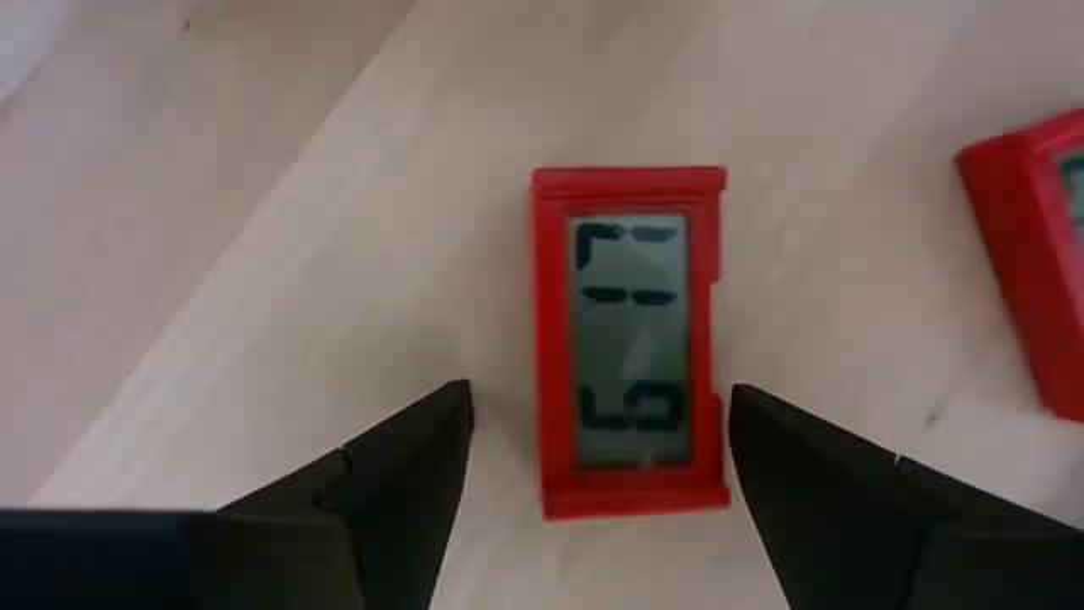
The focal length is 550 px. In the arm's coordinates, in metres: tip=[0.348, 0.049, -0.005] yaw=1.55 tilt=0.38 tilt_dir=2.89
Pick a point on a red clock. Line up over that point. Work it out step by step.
Red clock: at (630, 341)
Spot straight below the gripper: (597, 406)
Error right in the image ≈ 0.004 m
Error up in the image ≈ 0.014 m
Image right, in the arm's axes = (cos(yaw), sin(yaw)) = (cos(1.55), sin(1.55)) = (0.021, 1.000)
Image up, in the arm's axes = (-sin(yaw), cos(yaw)) = (-1.000, 0.021)
Move = error right × image right + error up × image up = 0.004 × (0.021, 1.000) + 0.014 × (-1.000, 0.021) = (-0.014, 0.004) m
New position = tip + move = (0.348, 0.049) + (-0.014, 0.004) = (0.334, 0.053) m
Distance to move = √((-0.014)² + 0.004²) = 0.015 m
Already lined up (within 0.02 m)? 0.015 < 0.02, so yes
